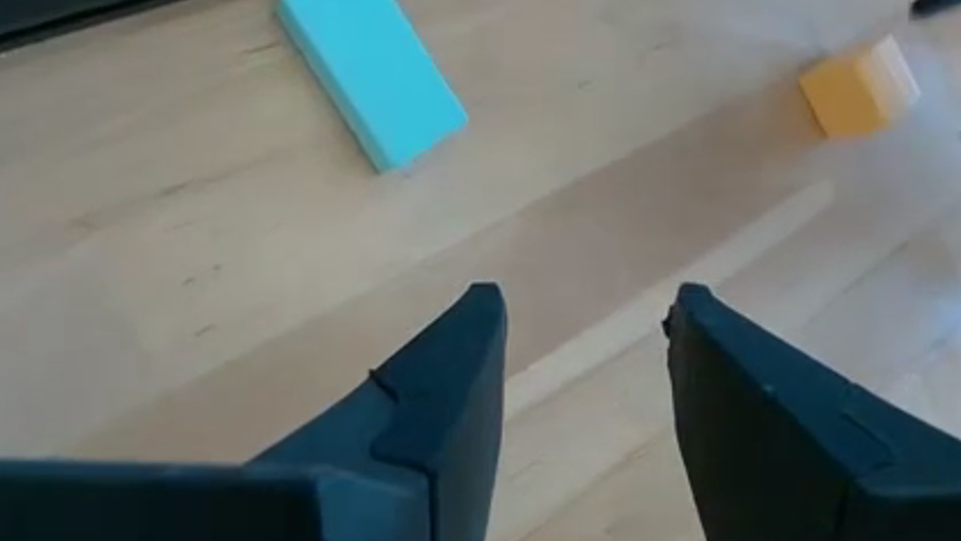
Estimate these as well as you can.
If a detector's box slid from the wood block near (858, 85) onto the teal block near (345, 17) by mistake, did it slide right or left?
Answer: Left.
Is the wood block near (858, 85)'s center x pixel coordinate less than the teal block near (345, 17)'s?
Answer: No.
